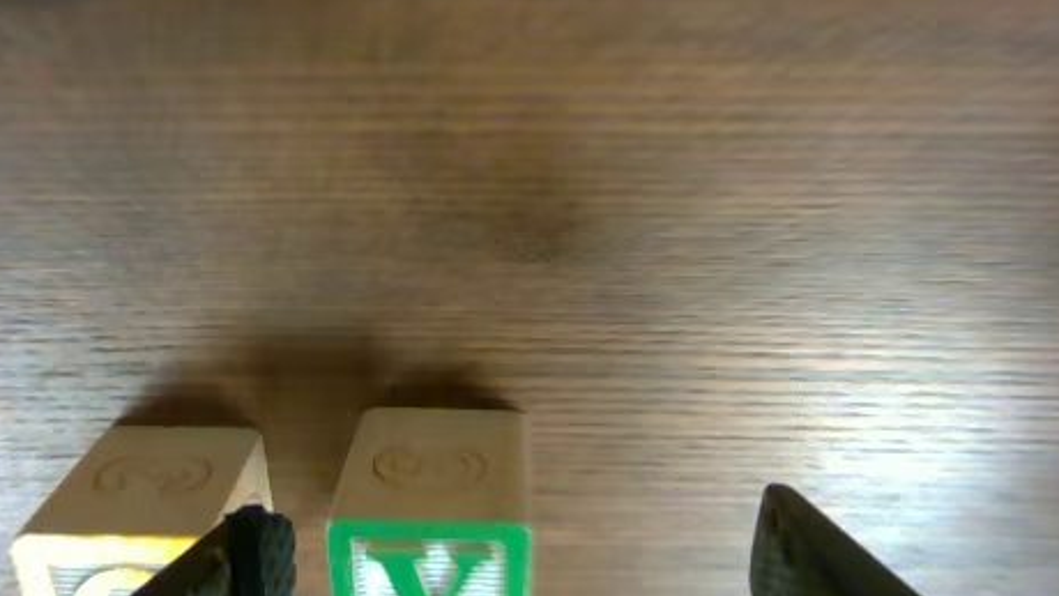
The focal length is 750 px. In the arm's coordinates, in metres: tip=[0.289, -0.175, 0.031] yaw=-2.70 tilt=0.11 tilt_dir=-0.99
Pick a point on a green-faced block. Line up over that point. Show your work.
Green-faced block: at (431, 530)
Where the gripper would land: (495, 387)
Gap right in the image ≈ -0.009 m
Gap up in the image ≈ -0.008 m
Image right, in the arm's axes = (cos(yaw), sin(yaw)) = (cos(-2.70), sin(-2.70)) = (-0.904, -0.427)
Image up, in the arm's axes = (-sin(yaw), cos(yaw)) = (0.427, -0.904)
Move = gap right * image right + gap up * image up = -0.009 * (-0.904, -0.427) + (-0.008) * (0.427, -0.904) = (0.005, 0.011) m
New position = tip + move = (0.289, -0.175) + (0.005, 0.011) = (0.294, -0.164) m
Distance to move = sqrt(0.005^2 + 0.011^2) = 0.012 m
Lined up before moving (within 0.02 m)? 0.012 < 0.02, so yes
